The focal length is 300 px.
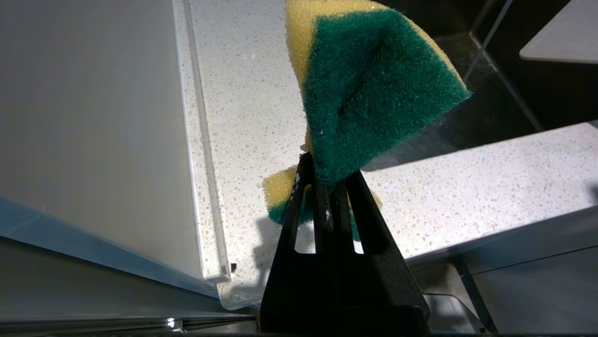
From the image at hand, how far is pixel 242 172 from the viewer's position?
0.337m

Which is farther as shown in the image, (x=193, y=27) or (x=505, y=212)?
(x=193, y=27)

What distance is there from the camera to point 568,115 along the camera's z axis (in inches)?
15.45

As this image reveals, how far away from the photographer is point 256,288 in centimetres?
28.6

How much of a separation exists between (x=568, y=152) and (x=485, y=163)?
0.110 metres

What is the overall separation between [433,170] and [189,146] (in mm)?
270

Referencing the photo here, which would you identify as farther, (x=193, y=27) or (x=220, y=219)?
(x=193, y=27)

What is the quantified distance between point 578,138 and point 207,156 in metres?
0.444

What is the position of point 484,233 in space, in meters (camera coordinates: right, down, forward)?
(0.191, 0.063, 0.311)

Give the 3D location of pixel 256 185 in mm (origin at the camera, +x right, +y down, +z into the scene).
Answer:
(-47, 14, 329)

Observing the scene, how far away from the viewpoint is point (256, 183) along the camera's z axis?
330 millimetres

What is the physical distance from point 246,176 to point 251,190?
0.69 inches

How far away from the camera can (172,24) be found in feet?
1.288

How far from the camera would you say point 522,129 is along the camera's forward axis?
0.401 meters

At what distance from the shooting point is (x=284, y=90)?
1.288 ft

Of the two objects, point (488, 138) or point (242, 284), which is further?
point (488, 138)

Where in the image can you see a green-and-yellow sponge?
(373, 84)

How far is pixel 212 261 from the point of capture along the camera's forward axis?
0.284 metres
